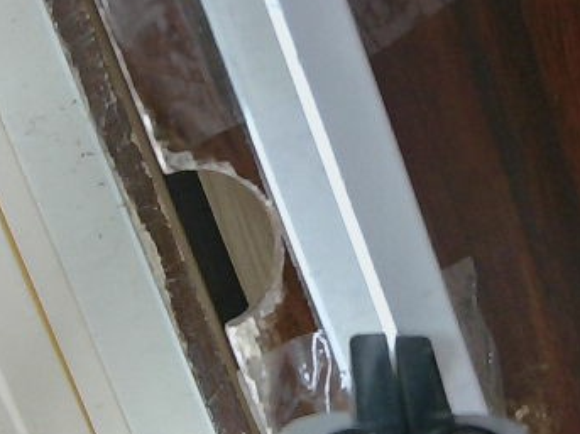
**Question:** i need the depth for the surface at column 244, row 183
**Answer:** 24.3cm

**Question:** i need the depth for the surface at column 550, row 306
**Answer:** 28.1cm

**Question:** i need the depth for the surface at column 129, row 63
**Answer:** 24.9cm

**Question:** i need the depth for the surface at column 437, row 336
**Answer:** 15.6cm

**Question:** i need the depth for the surface at column 558, row 65
**Answer:** 27.2cm

**Question:** i need the depth for the surface at column 12, row 151
**Answer:** 26.4cm

**Question:** How far off is the surface at column 357, row 365 from whoever took this picture?
**Answer:** 13.8cm

